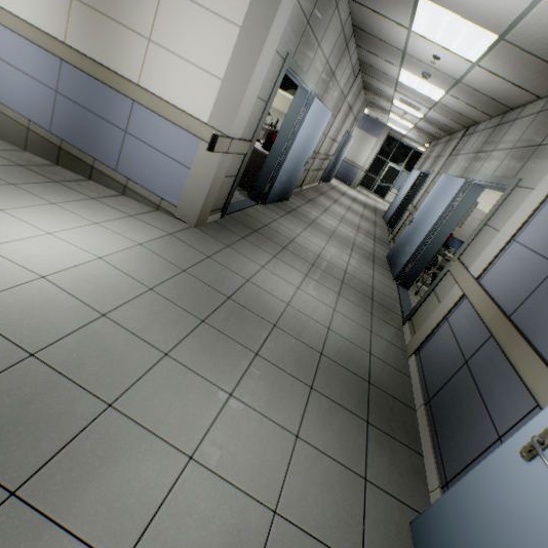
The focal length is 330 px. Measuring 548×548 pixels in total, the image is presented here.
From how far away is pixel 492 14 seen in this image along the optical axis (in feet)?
10.4

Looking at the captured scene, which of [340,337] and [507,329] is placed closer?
[507,329]

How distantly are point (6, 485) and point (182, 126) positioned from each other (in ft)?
11.3

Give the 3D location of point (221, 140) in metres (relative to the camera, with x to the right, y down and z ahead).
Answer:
(-0.53, -1.37, 3.40)

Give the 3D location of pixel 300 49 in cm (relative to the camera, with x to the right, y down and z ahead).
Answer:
(33, -279, 411)

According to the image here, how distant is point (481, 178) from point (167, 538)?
215 inches

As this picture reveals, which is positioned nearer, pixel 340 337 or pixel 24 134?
pixel 340 337

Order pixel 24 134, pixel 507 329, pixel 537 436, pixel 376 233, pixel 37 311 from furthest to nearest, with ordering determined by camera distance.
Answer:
1. pixel 376 233
2. pixel 24 134
3. pixel 507 329
4. pixel 37 311
5. pixel 537 436

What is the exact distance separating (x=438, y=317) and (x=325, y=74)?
4.57 meters

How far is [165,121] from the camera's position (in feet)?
12.5

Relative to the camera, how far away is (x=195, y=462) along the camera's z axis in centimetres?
168

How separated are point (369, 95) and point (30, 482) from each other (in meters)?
12.2

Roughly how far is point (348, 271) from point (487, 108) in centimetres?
391

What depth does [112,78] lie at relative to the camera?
12.3 feet

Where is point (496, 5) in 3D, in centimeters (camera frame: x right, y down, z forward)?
(207, -249, 300)

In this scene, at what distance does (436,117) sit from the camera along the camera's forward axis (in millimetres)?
8516

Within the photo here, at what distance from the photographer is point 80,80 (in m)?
3.95

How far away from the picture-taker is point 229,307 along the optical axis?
9.73ft

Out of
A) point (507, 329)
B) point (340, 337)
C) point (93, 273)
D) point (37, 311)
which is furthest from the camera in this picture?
point (340, 337)

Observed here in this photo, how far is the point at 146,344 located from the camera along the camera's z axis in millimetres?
2185

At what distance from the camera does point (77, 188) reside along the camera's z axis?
12.8 feet

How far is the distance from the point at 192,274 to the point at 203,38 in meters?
2.43
